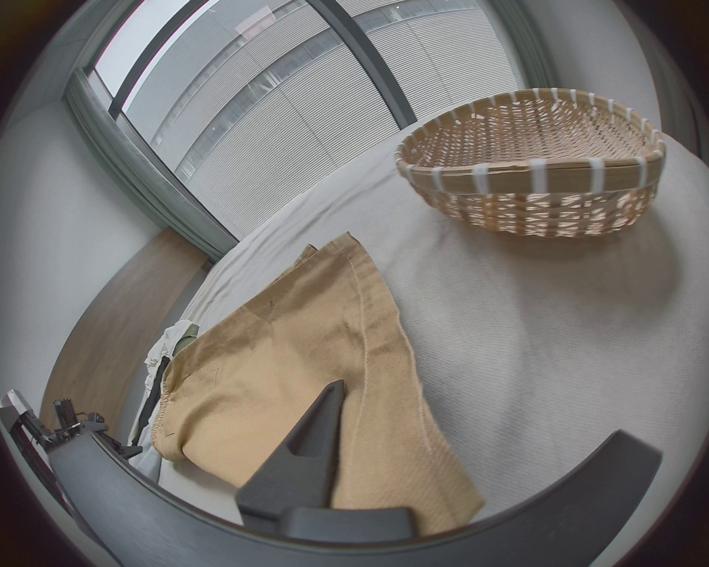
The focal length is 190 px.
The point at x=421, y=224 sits 0.209 m from the camera.
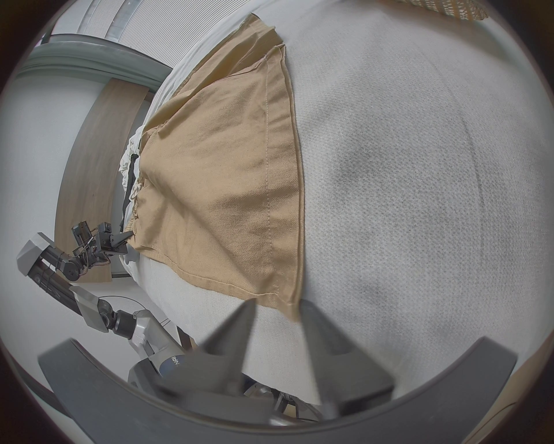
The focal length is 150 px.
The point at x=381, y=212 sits 0.066 m from the camera.
